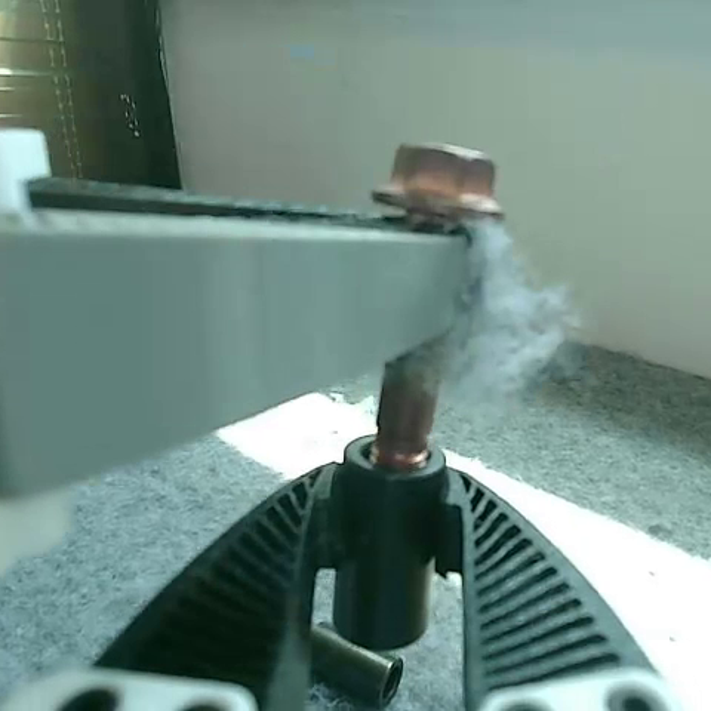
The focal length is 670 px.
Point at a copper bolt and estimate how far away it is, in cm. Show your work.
Location: (443, 181)
Endpoints: (436, 216), (443, 144)
Span in pixels = √((443 - 436)² + (216 - 144)²) = 72 px
Actual span ≈ 1.1 cm
Depth = focal length × actual span / span in pixels = 670 × 1.1 / 72 = 10.2 cm
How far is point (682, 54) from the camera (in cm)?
40.2
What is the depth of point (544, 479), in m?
0.357
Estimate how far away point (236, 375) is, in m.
0.067
